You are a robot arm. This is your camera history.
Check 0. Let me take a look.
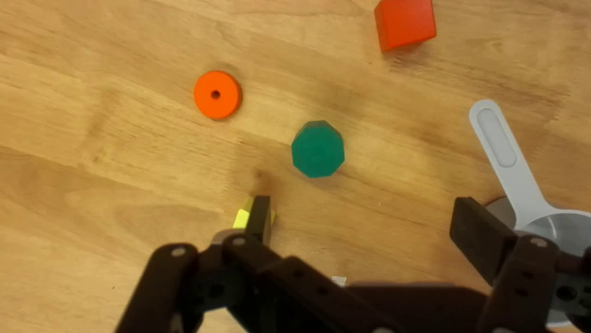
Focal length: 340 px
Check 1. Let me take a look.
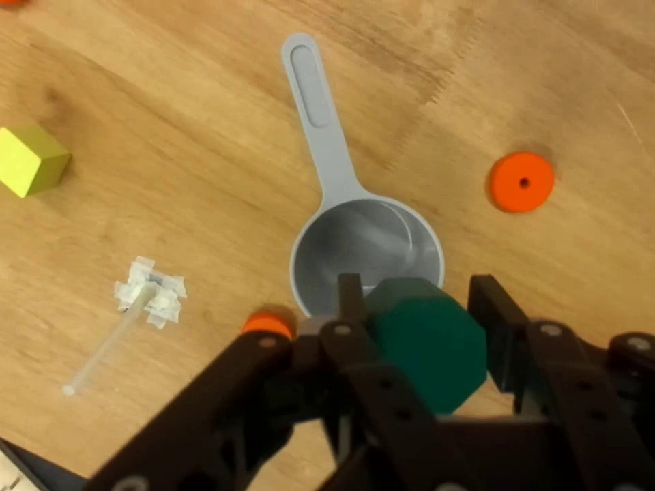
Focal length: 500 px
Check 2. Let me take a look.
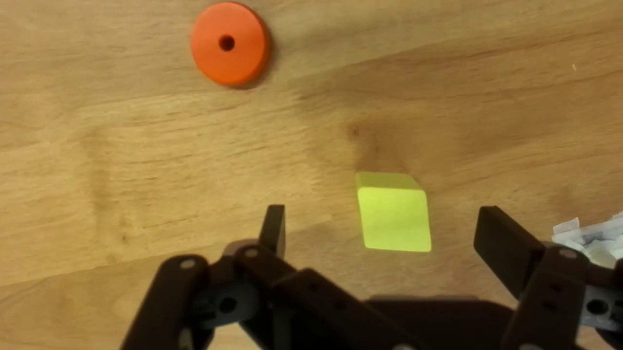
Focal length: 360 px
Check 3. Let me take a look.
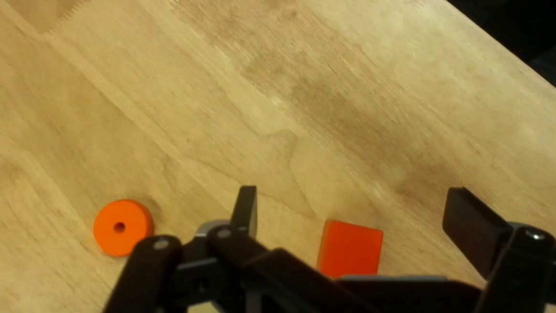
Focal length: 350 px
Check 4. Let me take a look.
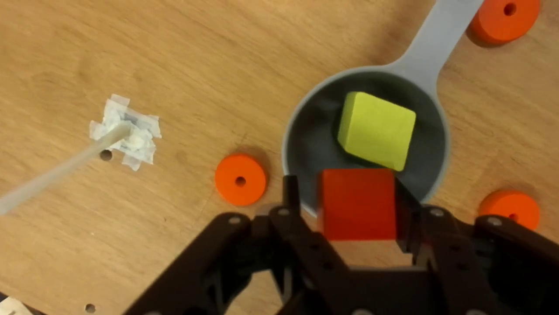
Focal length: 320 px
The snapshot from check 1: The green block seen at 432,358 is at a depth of 5.7 in.
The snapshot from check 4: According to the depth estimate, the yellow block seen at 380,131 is 6.2 in from the camera.
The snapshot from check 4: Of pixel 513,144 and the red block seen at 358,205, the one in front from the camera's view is the red block seen at 358,205.
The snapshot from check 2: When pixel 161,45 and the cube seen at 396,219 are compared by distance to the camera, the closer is the cube seen at 396,219.
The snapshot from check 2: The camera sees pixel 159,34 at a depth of 6.9 in.
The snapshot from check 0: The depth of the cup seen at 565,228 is 10.1 in.
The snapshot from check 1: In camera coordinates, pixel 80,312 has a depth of 14.0 in.
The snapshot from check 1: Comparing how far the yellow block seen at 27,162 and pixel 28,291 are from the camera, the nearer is the yellow block seen at 27,162.
